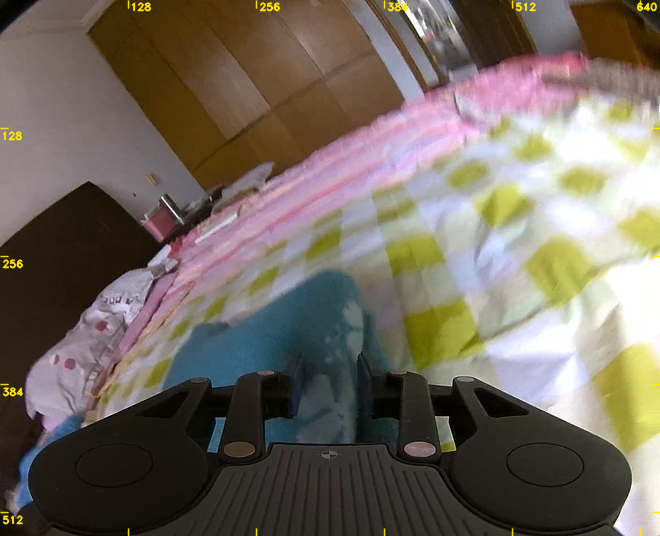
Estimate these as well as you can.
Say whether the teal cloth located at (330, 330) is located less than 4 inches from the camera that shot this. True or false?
false
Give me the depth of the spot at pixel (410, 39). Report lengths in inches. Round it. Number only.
92
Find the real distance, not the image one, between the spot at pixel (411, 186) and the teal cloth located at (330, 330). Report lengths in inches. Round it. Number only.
13
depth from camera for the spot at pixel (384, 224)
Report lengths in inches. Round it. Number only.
15
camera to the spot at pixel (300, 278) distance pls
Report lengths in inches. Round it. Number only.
15
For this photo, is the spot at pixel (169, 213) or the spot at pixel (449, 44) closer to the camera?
spot at pixel (169, 213)
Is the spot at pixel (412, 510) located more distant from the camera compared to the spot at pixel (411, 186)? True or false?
false
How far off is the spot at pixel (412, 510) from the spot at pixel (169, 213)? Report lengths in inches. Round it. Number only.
68
